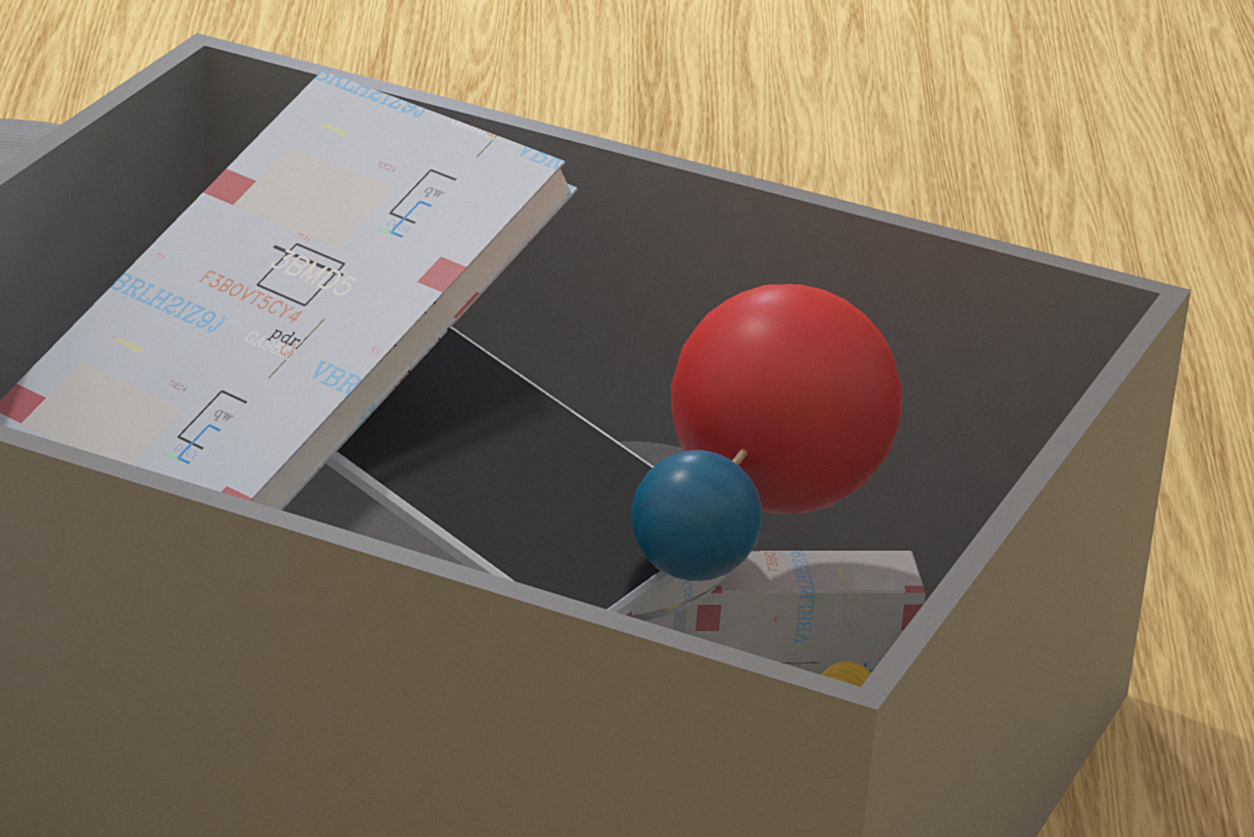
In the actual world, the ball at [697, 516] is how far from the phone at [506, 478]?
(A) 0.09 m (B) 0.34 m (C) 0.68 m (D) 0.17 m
(A)
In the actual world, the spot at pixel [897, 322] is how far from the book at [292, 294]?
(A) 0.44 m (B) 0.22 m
(B)
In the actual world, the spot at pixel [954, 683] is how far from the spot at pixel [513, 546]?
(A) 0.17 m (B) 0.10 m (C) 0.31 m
(A)
